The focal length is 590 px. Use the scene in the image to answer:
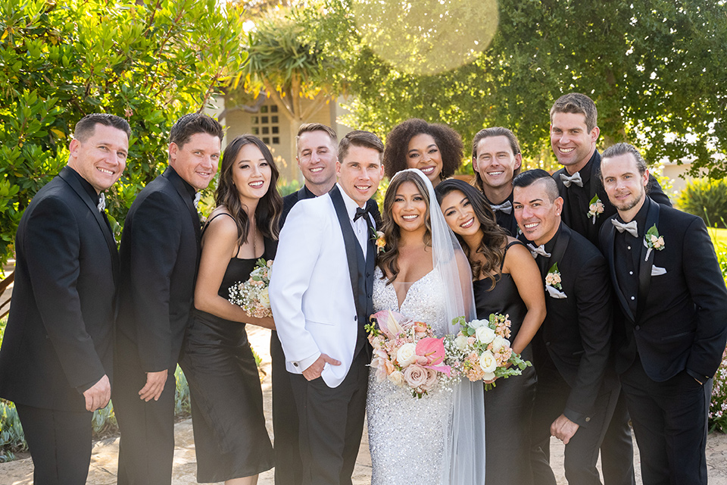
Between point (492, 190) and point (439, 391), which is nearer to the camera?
point (439, 391)

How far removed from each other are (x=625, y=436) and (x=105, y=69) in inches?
202

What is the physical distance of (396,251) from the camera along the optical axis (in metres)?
4.05

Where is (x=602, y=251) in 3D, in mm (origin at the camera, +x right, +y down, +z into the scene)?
(1683, 67, 4168)

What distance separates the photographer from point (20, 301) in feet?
11.3

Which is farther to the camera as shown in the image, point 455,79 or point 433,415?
point 455,79

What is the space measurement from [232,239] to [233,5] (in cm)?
282

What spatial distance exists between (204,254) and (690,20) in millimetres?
7548

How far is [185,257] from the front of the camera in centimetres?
388

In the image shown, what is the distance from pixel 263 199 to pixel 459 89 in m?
6.48

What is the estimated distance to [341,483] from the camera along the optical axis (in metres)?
3.81

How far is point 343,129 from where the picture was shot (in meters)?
23.8

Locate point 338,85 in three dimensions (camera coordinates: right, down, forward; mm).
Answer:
(-492, -3049, 11477)

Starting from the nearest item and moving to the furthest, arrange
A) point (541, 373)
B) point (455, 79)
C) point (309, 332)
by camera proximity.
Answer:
point (309, 332), point (541, 373), point (455, 79)

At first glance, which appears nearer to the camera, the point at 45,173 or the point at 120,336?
the point at 120,336

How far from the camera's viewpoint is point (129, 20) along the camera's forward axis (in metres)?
5.30

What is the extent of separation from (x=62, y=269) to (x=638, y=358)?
364cm

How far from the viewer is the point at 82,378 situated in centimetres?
333

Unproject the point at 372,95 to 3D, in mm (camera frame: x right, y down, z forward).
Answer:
(160, -2714, 10898)

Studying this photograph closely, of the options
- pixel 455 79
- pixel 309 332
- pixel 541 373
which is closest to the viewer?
pixel 309 332

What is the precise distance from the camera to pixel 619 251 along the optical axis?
3934 millimetres

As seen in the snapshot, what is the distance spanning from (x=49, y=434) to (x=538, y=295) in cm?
309

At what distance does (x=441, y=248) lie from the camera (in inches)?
152
